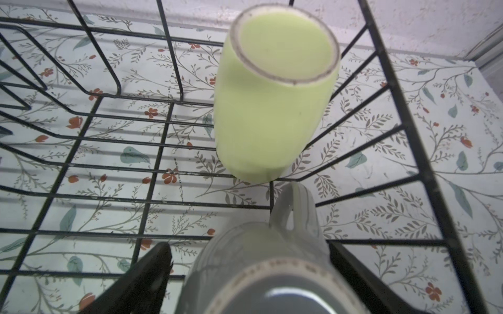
### Could you tell me the side and height adjustment to line the gripper up with the rack near (451, 242)?
A: left 8.0 centimeters, then down 2.7 centimeters
B: right 8.0 centimeters, then down 2.7 centimeters
C: left 8.0 centimeters, then up 2.7 centimeters
D: right 8.0 centimeters, then up 2.7 centimeters
D: right 8.0 centimeters, then up 2.7 centimeters

